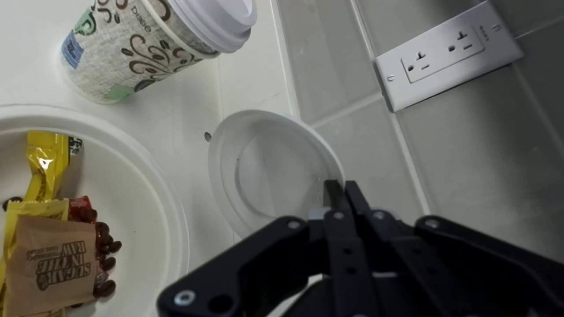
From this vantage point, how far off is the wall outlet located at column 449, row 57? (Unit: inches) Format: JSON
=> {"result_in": 11.9}
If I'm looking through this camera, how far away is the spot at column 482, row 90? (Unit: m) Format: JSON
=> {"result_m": 0.285}
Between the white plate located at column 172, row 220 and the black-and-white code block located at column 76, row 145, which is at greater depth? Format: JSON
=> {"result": "white plate"}
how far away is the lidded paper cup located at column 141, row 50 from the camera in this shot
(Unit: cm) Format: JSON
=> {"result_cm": 22.5}
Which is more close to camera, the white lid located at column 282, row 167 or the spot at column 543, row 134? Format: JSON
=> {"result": "white lid located at column 282, row 167"}
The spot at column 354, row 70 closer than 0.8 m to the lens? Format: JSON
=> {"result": true}
